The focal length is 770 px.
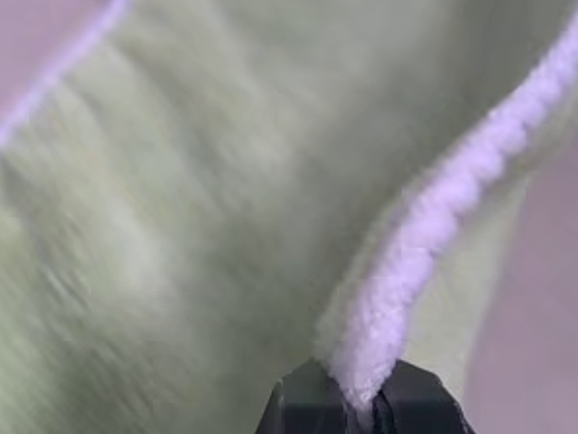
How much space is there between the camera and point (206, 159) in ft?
0.663

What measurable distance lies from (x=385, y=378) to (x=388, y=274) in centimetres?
1.5

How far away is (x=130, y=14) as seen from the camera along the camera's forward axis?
0.245 m

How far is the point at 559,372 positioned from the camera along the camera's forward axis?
0.182m

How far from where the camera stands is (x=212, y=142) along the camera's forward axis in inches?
8.16

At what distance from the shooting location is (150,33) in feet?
0.785

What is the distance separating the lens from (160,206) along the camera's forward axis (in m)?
0.188

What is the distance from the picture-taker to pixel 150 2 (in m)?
0.250

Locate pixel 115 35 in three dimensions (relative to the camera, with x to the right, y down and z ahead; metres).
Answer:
(-0.052, -0.054, 0.237)

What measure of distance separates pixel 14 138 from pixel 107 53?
0.045 metres

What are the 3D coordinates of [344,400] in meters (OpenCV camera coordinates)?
(0.006, 0.019, 0.077)

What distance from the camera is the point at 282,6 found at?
0.848 ft

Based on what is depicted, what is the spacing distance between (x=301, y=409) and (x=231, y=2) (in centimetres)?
20.3

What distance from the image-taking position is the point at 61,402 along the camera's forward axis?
5.62 inches

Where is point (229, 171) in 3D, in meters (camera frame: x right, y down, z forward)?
(-0.015, -0.011, 0.200)
